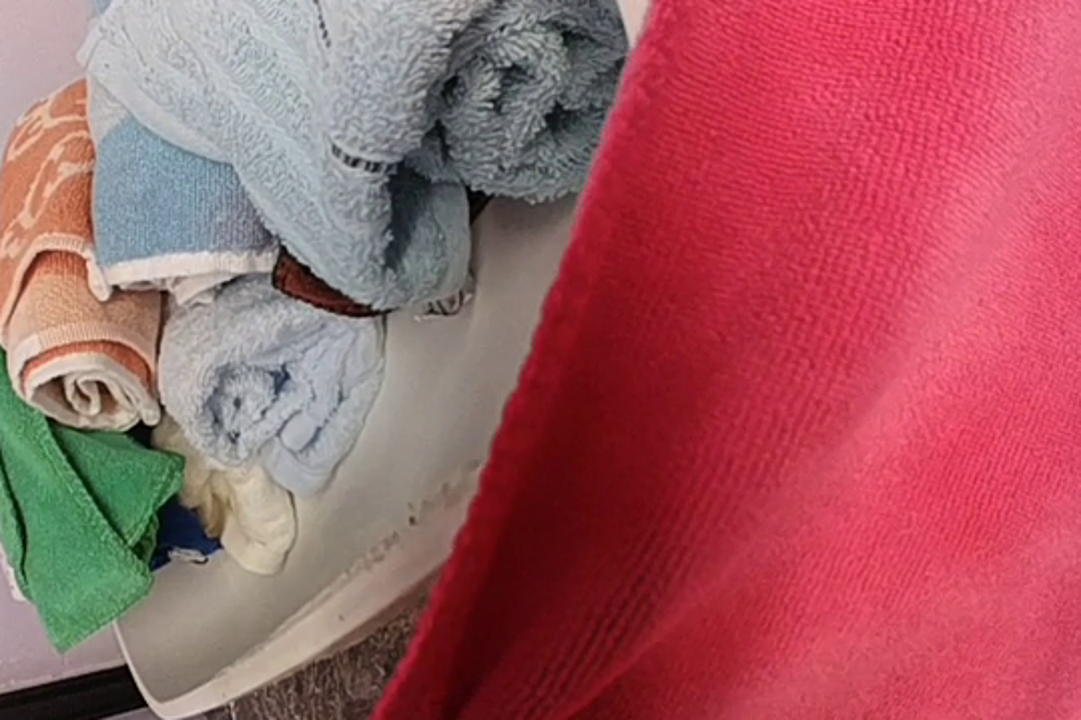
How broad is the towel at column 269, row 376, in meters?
I'd put it at 0.077 m.
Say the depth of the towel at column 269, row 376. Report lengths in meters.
About 0.239 m.
